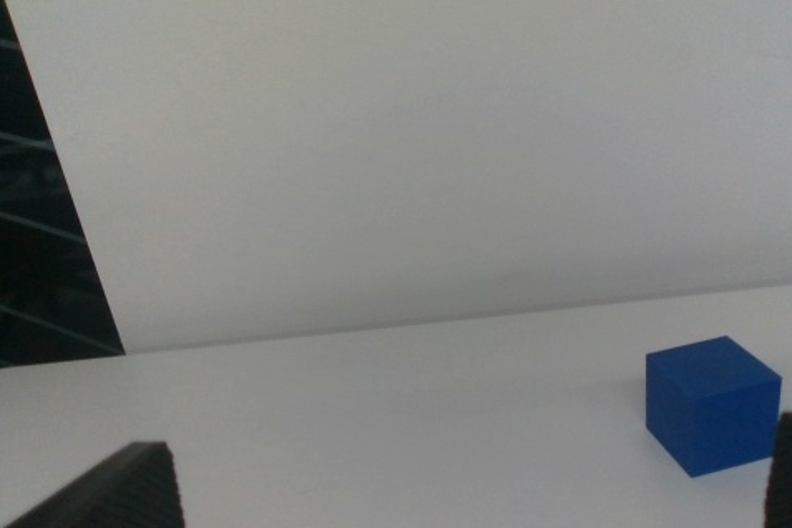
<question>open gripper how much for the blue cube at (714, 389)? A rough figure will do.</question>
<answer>Roughly 8 cm.</answer>
